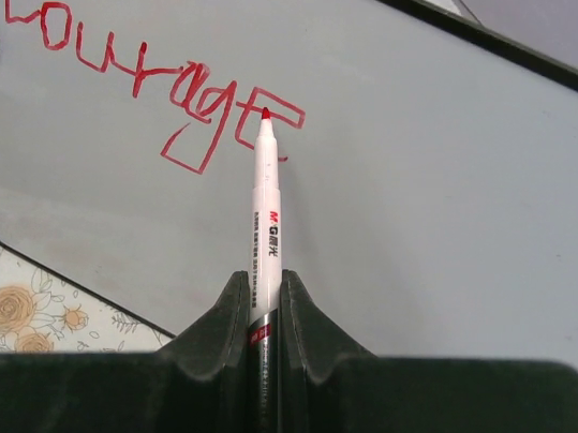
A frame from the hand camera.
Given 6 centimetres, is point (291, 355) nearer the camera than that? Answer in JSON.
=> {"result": false}
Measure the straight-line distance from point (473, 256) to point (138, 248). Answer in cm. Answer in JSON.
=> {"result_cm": 20.6}
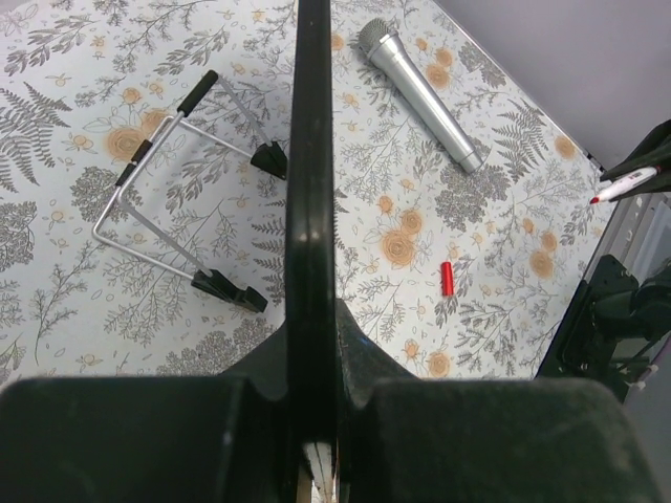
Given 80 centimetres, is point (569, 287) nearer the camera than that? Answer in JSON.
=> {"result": true}
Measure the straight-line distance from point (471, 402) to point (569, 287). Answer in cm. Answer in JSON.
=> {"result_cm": 62.3}
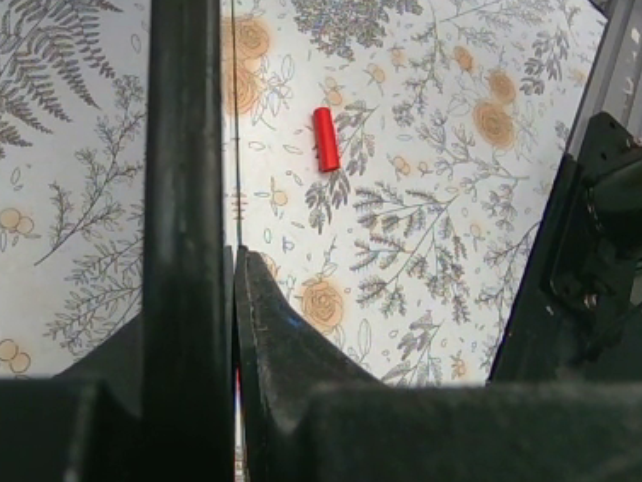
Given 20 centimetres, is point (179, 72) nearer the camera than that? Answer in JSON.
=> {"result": true}
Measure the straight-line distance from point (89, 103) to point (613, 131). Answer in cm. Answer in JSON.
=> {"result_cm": 43.6}
